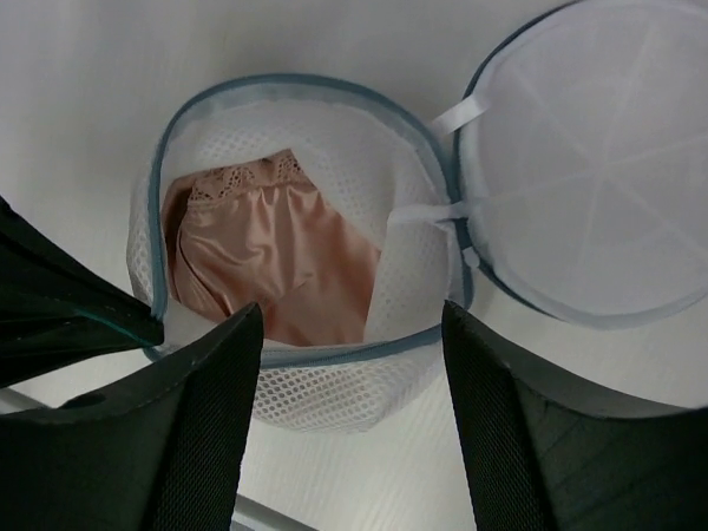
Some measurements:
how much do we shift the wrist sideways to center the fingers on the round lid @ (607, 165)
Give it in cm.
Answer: 13.6 cm right.
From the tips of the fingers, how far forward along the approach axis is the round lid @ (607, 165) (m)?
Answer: Around 0.110 m.
